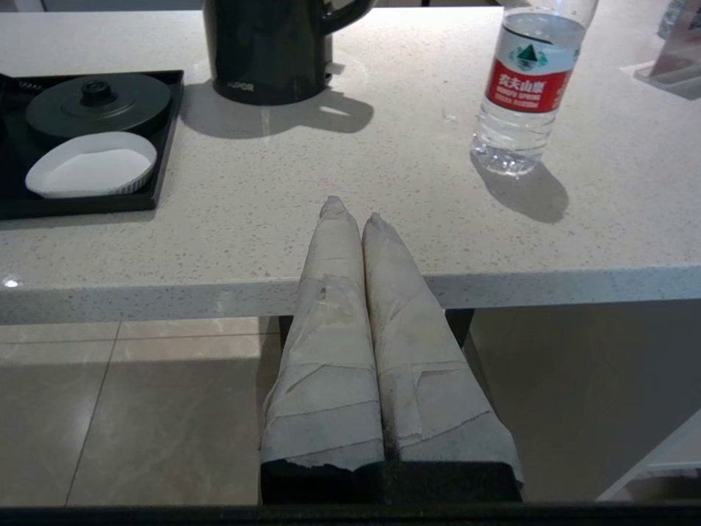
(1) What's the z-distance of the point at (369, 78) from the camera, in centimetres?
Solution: 56.6 cm
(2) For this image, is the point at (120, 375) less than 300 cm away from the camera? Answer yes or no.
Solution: yes
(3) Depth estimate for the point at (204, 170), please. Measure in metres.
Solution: 0.420 m
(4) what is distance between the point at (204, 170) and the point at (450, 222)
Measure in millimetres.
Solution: 221 mm
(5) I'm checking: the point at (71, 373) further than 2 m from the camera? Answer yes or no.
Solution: no
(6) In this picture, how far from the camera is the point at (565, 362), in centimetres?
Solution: 79.0 cm
